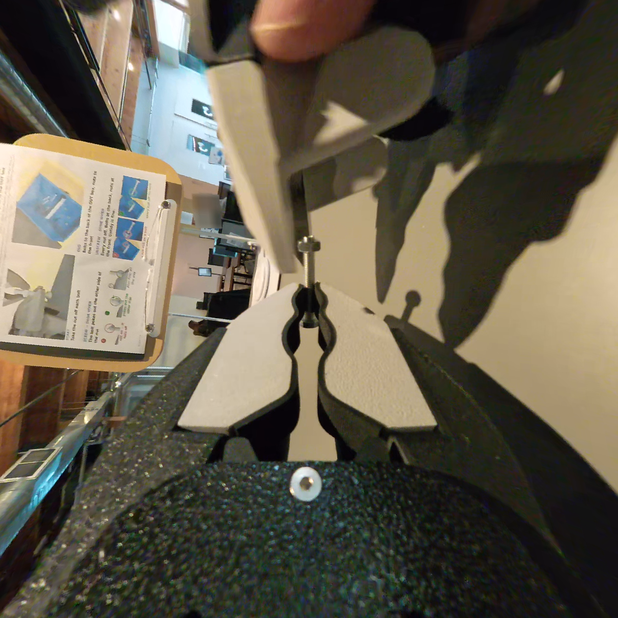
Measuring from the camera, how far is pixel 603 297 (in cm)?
7.7

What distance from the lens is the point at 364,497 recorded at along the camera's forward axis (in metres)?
0.048

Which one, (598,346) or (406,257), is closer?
(598,346)

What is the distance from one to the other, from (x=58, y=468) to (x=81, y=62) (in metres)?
4.882

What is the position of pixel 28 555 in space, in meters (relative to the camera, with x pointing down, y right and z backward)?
(3.890, -4.428, -4.088)

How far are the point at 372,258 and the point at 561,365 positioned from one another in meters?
0.116

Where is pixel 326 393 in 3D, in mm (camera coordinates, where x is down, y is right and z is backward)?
(23, 5, -72)

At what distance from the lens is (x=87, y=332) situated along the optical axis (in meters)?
0.389

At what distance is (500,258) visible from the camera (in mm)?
104

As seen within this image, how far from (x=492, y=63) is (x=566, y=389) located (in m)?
0.141

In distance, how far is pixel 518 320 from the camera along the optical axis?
3.76 inches

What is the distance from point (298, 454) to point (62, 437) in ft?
18.113

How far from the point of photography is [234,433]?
2.48 inches

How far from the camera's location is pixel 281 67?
0.068 m

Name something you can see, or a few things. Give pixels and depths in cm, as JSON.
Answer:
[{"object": "nut", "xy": [309, 247], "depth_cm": 11.5}, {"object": "bolt", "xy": [309, 291], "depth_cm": 12.3}, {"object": "bench", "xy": [535, 301], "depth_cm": 9.2}]

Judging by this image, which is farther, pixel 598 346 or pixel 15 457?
pixel 15 457

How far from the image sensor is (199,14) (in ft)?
0.201
